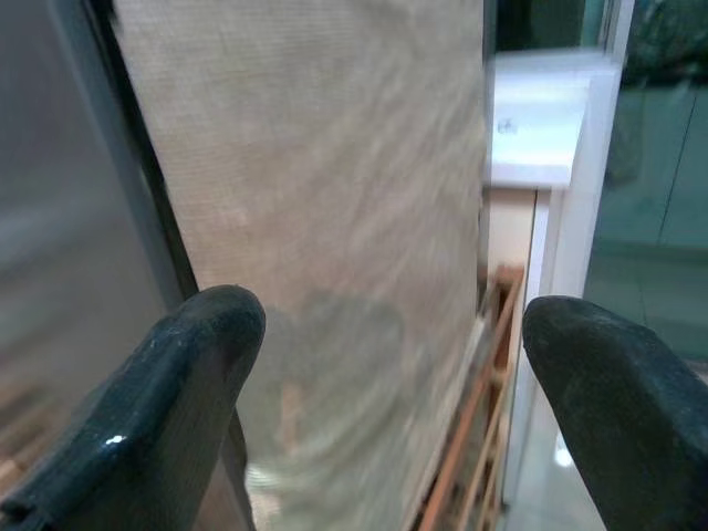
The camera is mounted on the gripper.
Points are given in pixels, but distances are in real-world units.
The distance separating the spot at pixel column 506, row 216 and the spot at pixel column 364, row 323 is roughly 43 cm.
For the spot at pixel column 136, row 358 versus the spot at pixel column 506, row 216, closer to the camera is the spot at pixel column 136, row 358.
The scene depth at the spot at pixel column 364, row 323 is 23 cm.
Depth-wise, of the spot at pixel column 300, row 256 and the spot at pixel column 209, row 349, the nearer is the spot at pixel column 209, row 349.
The vector from the spot at pixel column 136, row 358 to the spot at pixel column 209, row 349 has a length of 1 cm.
The spot at pixel column 204, row 398 and the spot at pixel column 300, row 256 are 10 cm apart.
The spot at pixel column 204, row 398 appears at a camera distance of 7 cm.
